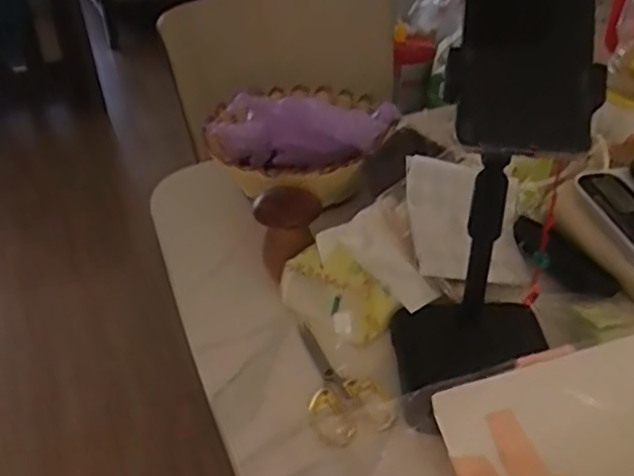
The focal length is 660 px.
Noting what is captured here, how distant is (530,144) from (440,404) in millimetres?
190

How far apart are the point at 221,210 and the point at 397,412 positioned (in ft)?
1.068

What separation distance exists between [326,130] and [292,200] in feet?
0.471

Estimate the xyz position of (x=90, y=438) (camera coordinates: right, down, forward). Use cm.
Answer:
(-62.3, 55.1, 180.0)

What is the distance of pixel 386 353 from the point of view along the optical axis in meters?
0.550

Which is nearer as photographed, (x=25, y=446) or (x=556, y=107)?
(x=556, y=107)

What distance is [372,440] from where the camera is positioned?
460 mm

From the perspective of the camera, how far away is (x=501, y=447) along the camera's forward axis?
429 mm

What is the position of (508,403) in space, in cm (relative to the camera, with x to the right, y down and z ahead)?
(13.2, 11.5, 44.9)

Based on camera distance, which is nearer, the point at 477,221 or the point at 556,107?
the point at 556,107

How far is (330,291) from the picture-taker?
551 mm

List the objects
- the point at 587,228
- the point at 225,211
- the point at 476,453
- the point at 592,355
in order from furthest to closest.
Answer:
the point at 225,211
the point at 587,228
the point at 592,355
the point at 476,453

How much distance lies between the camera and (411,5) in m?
1.356

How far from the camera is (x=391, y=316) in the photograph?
556mm

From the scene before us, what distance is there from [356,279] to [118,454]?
52.86 inches

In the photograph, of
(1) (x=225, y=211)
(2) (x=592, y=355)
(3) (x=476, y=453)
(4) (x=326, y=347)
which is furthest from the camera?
(1) (x=225, y=211)

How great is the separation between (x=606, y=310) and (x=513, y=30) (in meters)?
0.267

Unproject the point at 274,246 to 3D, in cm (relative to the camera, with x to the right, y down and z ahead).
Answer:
(-3.8, 0.7, 58.3)

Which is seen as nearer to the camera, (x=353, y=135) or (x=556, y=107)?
(x=556, y=107)

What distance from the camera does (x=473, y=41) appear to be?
0.377 m

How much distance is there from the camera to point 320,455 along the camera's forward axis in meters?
0.461

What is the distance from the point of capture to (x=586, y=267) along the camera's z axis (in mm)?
587

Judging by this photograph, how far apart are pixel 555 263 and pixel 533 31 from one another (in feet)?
0.914
